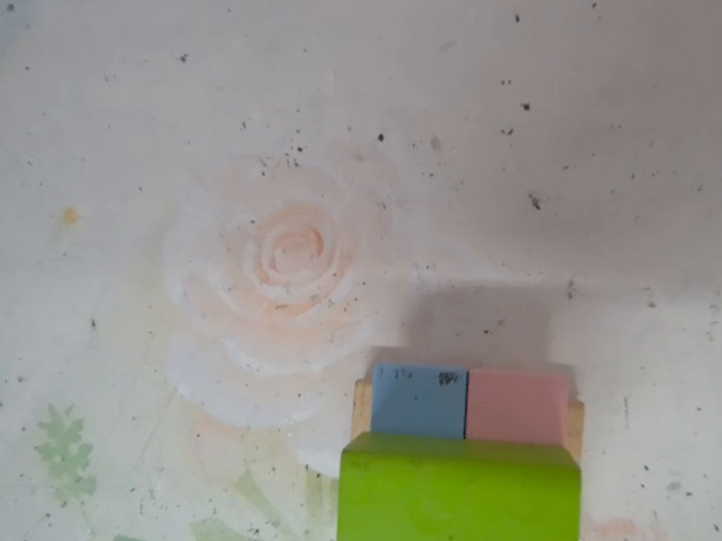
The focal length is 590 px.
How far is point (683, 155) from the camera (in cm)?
19.8
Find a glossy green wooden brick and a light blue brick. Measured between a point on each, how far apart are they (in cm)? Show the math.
Glossy green wooden brick: pixel (459, 511), depth ~ 14.8 cm
Light blue brick: pixel (420, 402), depth ~ 17.7 cm
Gap in the image plane ~ 2.4 cm
Depth gap = 17.7 - 14.8 = 2.9 cm
Distance = sqrt(gap in the image plane**2 + depth gap**2) = sqrt(2.4**2 + 2.9**2) = 3.8 cm
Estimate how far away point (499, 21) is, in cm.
20.5
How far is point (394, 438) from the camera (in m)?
0.169
